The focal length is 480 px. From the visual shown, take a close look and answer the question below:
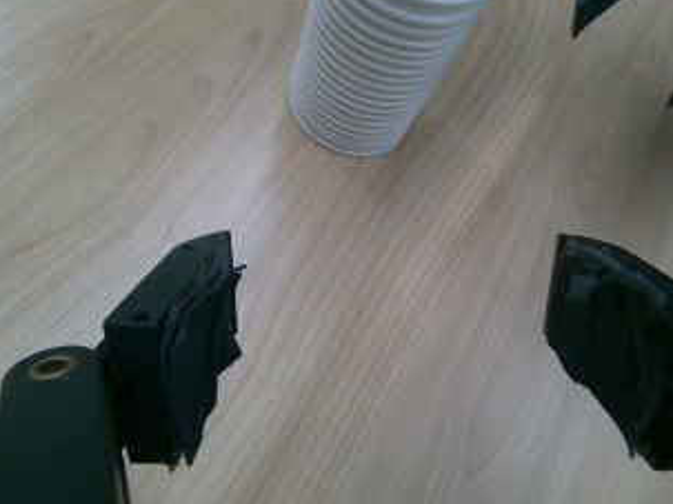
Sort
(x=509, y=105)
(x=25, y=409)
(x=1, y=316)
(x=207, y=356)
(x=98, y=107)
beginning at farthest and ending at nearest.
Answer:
(x=509, y=105) → (x=98, y=107) → (x=1, y=316) → (x=207, y=356) → (x=25, y=409)

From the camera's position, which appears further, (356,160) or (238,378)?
(356,160)

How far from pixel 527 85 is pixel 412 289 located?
18.2 cm

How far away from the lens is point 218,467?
194 mm

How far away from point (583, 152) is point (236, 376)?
261 mm

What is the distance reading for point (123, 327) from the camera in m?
0.071

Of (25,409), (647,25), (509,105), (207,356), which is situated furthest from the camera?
(647,25)

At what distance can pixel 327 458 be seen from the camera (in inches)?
8.07

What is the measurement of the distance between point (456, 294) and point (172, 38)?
212mm

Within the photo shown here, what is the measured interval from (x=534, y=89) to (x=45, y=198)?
0.301 metres

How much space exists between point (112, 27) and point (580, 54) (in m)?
0.320

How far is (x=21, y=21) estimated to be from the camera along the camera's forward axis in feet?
0.839

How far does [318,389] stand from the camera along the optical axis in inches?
8.49

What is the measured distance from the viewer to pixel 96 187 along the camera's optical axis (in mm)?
229

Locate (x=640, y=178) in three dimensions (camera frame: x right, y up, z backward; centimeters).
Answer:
(20.5, 4.9, -32.0)

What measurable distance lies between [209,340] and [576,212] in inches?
10.59

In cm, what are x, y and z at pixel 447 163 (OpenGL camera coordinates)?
(6.6, 5.2, -28.5)

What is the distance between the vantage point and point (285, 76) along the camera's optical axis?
0.282 m

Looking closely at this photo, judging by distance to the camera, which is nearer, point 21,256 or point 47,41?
point 21,256

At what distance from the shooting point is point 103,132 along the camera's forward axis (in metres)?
0.241

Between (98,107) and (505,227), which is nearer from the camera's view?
(98,107)

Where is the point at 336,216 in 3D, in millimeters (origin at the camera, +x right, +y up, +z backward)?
(0, 18, -253)

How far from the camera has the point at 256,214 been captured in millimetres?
243
